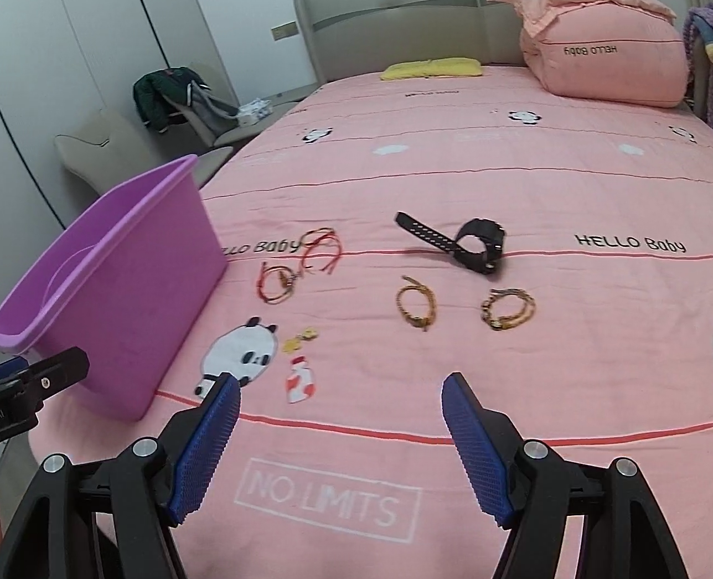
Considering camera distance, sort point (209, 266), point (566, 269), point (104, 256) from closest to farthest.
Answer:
point (104, 256) < point (566, 269) < point (209, 266)

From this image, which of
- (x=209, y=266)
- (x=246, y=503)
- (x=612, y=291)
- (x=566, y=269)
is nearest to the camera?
(x=246, y=503)

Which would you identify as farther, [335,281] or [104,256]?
[335,281]

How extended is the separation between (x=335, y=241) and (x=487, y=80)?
1.17 m

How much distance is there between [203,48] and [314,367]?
2261 mm

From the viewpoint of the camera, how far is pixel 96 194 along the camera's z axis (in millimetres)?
1102

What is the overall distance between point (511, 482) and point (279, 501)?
9.32 inches

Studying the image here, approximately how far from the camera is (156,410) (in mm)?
331

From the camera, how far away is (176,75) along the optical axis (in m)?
1.19

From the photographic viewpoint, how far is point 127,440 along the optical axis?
305mm

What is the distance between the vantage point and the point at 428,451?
24.5cm

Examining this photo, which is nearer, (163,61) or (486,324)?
(486,324)

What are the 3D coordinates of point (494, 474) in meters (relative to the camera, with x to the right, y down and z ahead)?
(0.034, 0.045, 0.069)

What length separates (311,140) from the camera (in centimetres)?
89.9

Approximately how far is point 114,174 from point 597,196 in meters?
1.49

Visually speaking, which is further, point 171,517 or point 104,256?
point 104,256

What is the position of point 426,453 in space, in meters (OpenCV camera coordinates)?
(0.057, 0.130, 0.244)

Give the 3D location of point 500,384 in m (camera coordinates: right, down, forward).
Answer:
(0.126, 0.082, 0.270)

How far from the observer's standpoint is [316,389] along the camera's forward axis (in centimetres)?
31.3

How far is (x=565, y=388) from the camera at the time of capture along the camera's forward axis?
0.813ft

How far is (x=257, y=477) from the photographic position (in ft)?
0.84

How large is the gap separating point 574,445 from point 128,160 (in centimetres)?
157.0

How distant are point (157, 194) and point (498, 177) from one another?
0.52m
